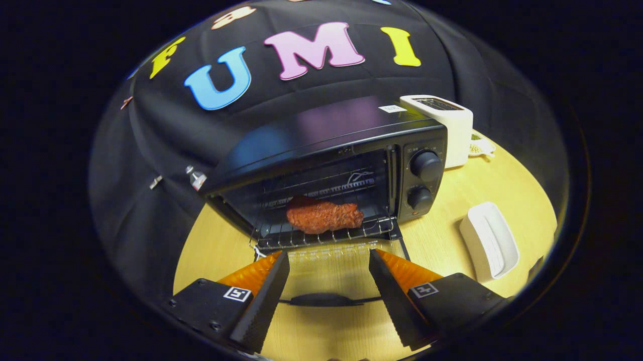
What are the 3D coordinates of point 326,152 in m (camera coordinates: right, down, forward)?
(0.000, -0.036, 0.147)

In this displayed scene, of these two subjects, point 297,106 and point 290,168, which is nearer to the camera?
point 290,168

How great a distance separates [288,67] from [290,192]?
22.06 inches

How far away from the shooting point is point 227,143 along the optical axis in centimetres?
62.0

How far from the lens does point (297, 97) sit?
0.549 meters

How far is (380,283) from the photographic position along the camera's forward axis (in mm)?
101

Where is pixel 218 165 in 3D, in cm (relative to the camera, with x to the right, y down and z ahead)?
(-17.7, -4.1, 22.6)

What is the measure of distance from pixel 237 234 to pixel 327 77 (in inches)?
26.94

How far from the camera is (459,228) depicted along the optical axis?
0.201 m

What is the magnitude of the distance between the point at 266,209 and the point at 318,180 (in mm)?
122

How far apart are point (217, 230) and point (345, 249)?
37.8 cm

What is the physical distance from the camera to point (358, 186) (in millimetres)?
282

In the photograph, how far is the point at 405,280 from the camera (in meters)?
0.082

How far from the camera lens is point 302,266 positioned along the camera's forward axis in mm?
252

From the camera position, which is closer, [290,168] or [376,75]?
[290,168]

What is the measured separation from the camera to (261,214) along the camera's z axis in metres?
0.296

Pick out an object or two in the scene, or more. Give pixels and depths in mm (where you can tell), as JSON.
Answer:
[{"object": "table", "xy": [442, 225], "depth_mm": 224}, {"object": "white pop-up toaster", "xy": [458, 139], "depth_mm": 245}, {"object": "black toaster oven", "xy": [346, 150], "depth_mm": 146}, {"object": "wire rack", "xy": [321, 235]}, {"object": "white oblong dish", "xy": [490, 240]}]

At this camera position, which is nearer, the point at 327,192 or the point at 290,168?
the point at 290,168
